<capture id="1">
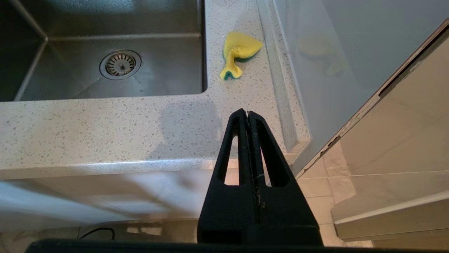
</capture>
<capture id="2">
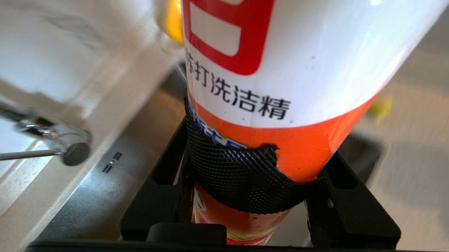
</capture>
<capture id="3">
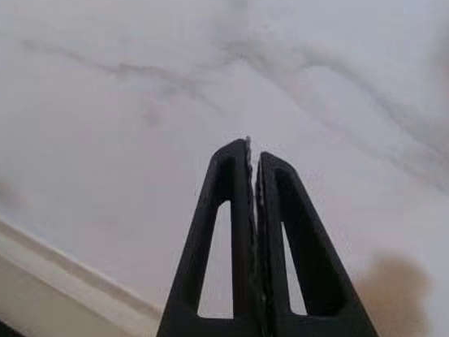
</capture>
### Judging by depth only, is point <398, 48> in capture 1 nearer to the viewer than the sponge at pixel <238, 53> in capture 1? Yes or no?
Yes

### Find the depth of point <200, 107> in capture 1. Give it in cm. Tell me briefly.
Point <200, 107> in capture 1 sits 32.3 cm from the camera.

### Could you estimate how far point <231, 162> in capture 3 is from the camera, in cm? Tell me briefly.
The depth of point <231, 162> in capture 3 is 12.6 cm.

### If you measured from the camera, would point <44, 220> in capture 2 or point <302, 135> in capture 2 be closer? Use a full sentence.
Looking at point <44, 220> in capture 2 and point <302, 135> in capture 2, the camera sits closer to point <302, 135> in capture 2.

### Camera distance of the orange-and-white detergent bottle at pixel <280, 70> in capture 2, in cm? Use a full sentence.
The distance between the camera and the orange-and-white detergent bottle at pixel <280, 70> in capture 2 comes out to 5.1 cm.

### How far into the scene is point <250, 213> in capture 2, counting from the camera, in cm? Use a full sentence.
The distance between the camera and point <250, 213> in capture 2 comes out to 9.5 cm.

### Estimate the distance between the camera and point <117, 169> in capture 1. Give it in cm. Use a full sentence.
The distance between the lens and point <117, 169> in capture 1 is 30.1 cm.

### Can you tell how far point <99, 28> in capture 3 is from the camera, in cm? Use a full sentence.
The estimated depth of point <99, 28> in capture 3 from the camera is 28.2 cm.

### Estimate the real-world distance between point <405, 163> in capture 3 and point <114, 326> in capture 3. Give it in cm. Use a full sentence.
distance from point <405, 163> in capture 3 to point <114, 326> in capture 3 is roughly 31.9 cm

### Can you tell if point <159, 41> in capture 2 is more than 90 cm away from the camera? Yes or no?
No

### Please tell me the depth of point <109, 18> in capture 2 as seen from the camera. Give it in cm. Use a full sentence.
Point <109, 18> in capture 2 lies at roughly 43.1 cm from the camera.

